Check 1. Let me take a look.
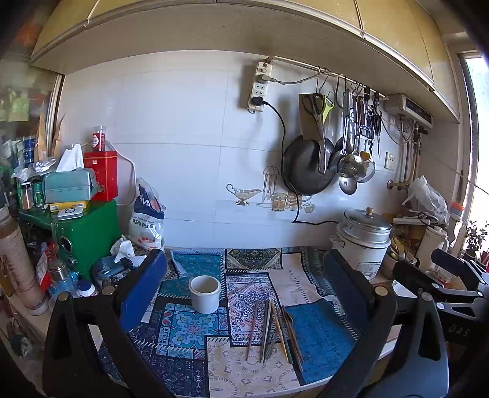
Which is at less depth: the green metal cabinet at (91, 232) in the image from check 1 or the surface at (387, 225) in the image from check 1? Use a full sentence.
Weighing the green metal cabinet at (91, 232) in the image from check 1 against the surface at (387, 225) in the image from check 1 for camera distance, the nearer is the green metal cabinet at (91, 232) in the image from check 1.

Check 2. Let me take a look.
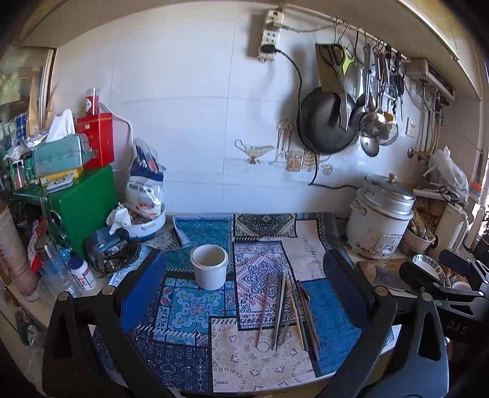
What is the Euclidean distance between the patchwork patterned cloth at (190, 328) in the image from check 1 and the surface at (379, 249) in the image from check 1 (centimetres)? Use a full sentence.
Measured in 3D, the distance from the patchwork patterned cloth at (190, 328) in the image from check 1 to the surface at (379, 249) in the image from check 1 is 69.0cm.

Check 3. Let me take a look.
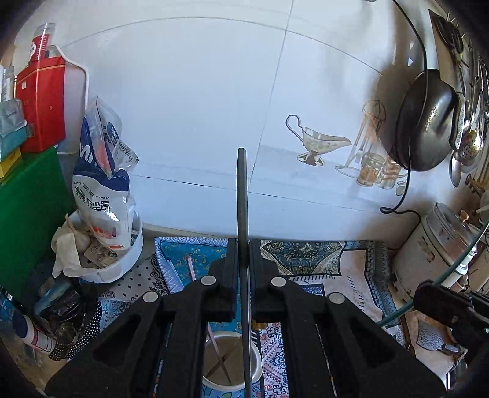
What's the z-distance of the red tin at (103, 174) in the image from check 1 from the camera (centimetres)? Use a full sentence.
The picture puts the red tin at (103, 174) in the image from check 1 at a depth of 54.3cm.

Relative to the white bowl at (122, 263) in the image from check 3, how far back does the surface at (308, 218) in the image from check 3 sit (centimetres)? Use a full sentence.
The distance from the camera to the surface at (308, 218) in the image from check 3 exceeds that to the white bowl at (122, 263) in the image from check 3 by 15.0cm.

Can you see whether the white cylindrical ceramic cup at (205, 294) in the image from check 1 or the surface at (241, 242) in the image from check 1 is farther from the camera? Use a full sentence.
Checking the white cylindrical ceramic cup at (205, 294) in the image from check 1 against the surface at (241, 242) in the image from check 1, the farther from the camera turns out to be the surface at (241, 242) in the image from check 1.

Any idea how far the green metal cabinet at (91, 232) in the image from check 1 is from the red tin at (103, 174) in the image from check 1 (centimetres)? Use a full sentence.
The direct distance between the green metal cabinet at (91, 232) in the image from check 1 and the red tin at (103, 174) in the image from check 1 works out to 22.1cm.

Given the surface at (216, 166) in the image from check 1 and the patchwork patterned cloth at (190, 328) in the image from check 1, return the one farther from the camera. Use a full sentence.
Looking at the surface at (216, 166) in the image from check 1 and the patchwork patterned cloth at (190, 328) in the image from check 1, the one further back is the surface at (216, 166) in the image from check 1.

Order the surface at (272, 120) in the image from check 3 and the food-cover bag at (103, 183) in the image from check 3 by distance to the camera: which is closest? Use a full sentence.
For the surface at (272, 120) in the image from check 3 versus the food-cover bag at (103, 183) in the image from check 3, closer to the camera is the food-cover bag at (103, 183) in the image from check 3.

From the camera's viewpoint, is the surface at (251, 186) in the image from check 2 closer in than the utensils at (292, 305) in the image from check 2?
No.

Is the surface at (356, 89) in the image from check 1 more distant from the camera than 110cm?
No.

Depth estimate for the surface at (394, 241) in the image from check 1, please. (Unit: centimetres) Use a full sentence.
Relative to the camera, the surface at (394, 241) in the image from check 1 sits at a depth of 68.0cm.

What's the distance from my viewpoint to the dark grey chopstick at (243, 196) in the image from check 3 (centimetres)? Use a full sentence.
The camera sees the dark grey chopstick at (243, 196) in the image from check 3 at a depth of 13.5cm.

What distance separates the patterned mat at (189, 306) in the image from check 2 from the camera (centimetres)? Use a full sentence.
The scene depth at the patterned mat at (189, 306) in the image from check 2 is 38.2cm.

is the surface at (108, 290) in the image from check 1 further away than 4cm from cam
Yes.

